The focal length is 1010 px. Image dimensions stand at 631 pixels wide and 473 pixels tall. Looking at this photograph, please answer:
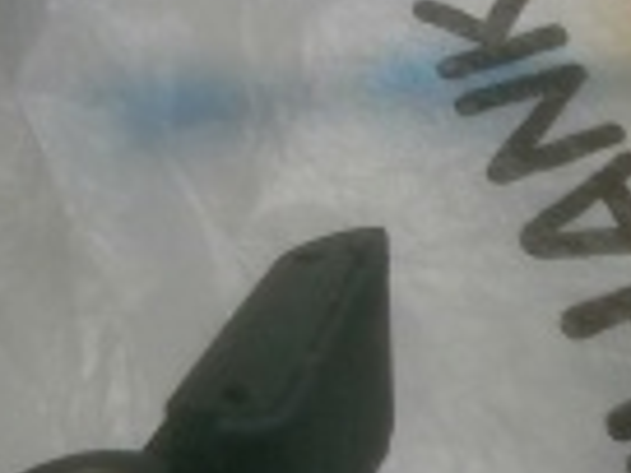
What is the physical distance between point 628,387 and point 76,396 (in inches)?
4.26

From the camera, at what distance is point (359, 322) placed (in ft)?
0.30

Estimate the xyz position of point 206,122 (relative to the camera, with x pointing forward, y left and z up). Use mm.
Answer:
(249, 24, 27)

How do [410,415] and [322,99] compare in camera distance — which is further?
[322,99]

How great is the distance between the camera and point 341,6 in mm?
259

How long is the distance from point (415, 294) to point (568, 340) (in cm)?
3.3

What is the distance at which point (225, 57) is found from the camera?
261 millimetres

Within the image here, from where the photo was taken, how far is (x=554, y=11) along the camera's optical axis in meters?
0.23

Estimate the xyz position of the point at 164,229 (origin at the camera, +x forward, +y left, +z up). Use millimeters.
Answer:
(233, 31, 2)

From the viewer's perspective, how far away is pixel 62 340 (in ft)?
0.73

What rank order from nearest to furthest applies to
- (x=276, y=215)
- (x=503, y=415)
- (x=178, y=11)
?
(x=503, y=415), (x=276, y=215), (x=178, y=11)

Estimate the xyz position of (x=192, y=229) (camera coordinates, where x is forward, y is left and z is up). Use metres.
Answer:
(0.230, 0.025, 0.002)

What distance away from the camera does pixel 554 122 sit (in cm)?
21.5

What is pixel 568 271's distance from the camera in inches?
7.57

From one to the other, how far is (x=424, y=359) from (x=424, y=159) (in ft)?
0.16

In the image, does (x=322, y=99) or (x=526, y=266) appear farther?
(x=322, y=99)

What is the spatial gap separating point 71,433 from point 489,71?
0.380 ft

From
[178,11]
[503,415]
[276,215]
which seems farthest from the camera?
[178,11]

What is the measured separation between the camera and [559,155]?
8.26 inches

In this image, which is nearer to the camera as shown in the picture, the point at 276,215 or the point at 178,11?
the point at 276,215

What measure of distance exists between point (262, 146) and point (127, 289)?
44mm

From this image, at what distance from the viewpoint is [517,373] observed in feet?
0.60
